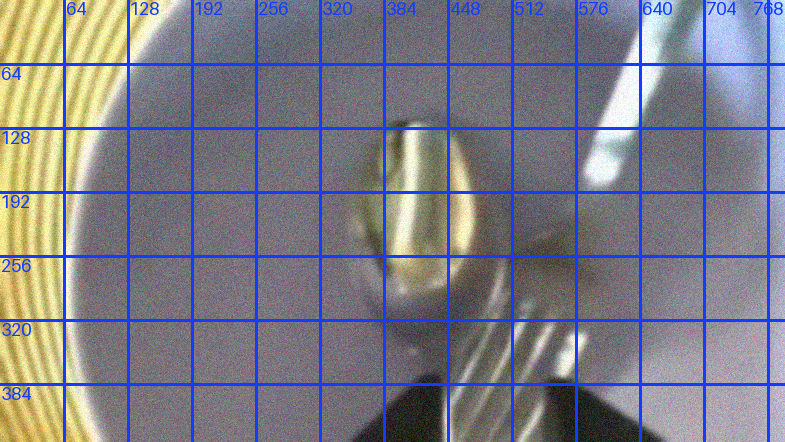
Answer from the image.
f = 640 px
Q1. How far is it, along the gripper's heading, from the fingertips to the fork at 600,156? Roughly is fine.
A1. 2 in

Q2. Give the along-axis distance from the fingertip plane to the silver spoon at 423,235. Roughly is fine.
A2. 2 in

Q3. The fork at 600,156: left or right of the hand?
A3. Right

